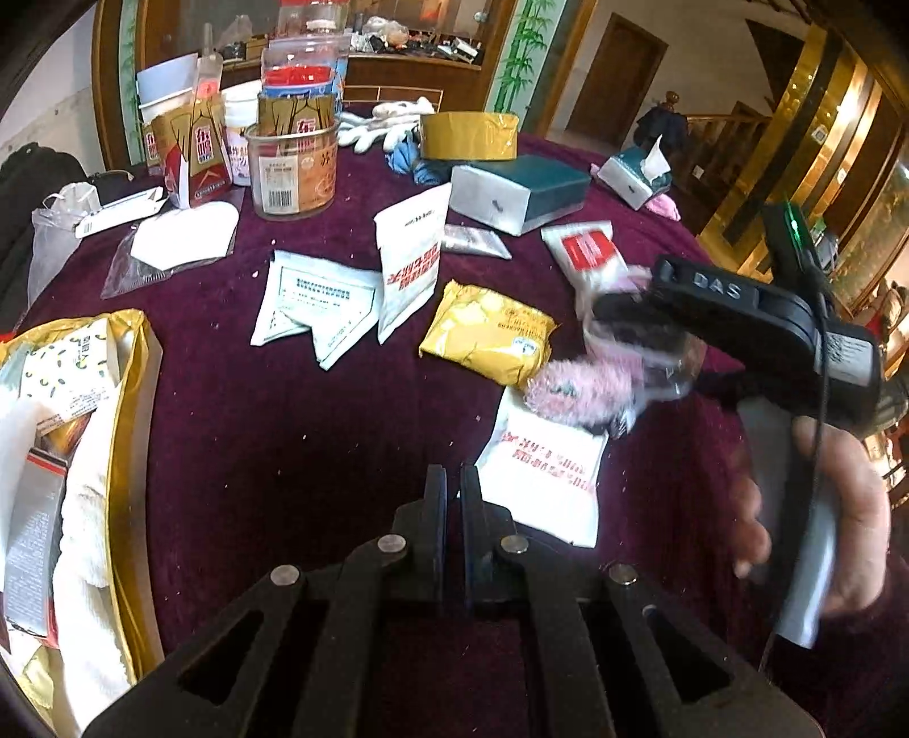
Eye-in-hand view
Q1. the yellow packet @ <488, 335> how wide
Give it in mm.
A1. 74 millimetres

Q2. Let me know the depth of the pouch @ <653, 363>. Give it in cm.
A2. 17.1 centimetres

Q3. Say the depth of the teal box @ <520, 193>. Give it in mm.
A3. 261 millimetres

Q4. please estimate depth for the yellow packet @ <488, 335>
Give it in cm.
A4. 19.8 centimetres

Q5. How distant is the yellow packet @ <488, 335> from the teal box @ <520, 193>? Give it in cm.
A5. 15.2 centimetres

